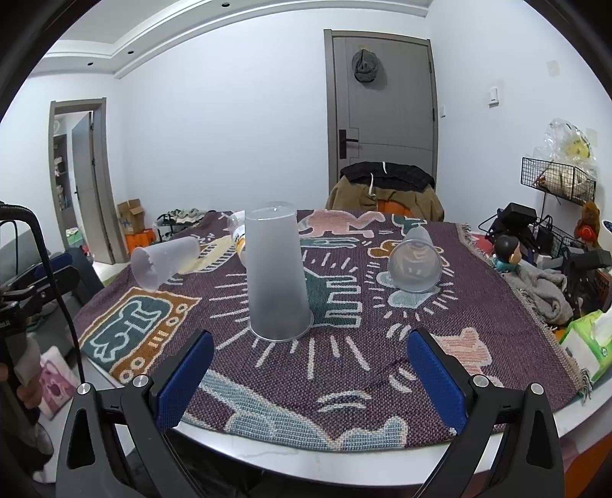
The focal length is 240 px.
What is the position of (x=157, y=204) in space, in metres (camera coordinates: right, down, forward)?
(-1.644, -0.632, 2.097)

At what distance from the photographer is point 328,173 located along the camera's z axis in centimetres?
179.3

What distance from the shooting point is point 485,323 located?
258 mm

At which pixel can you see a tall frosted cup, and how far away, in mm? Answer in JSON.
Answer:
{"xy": [276, 272], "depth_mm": 245}

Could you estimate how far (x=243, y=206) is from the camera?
2006 mm

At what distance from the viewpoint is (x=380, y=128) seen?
5.123 ft

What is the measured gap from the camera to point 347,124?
5.192 feet

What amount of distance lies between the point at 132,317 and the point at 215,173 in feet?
6.258

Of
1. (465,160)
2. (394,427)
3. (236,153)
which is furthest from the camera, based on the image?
(236,153)

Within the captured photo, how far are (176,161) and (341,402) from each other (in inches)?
94.34

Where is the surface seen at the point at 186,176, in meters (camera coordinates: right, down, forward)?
(-1.182, -0.832, 1.923)

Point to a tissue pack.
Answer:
(589, 341)

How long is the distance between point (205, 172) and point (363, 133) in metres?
1.408

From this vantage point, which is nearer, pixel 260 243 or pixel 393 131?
pixel 260 243

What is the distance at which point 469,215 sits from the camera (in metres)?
1.160

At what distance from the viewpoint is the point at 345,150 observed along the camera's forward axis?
1684mm

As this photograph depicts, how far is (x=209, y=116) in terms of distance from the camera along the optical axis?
164.5 cm

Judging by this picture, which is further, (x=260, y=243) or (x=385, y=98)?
(x=385, y=98)

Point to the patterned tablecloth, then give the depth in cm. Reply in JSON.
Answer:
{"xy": [344, 364], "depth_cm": 23.7}

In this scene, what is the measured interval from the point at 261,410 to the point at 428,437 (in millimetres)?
155
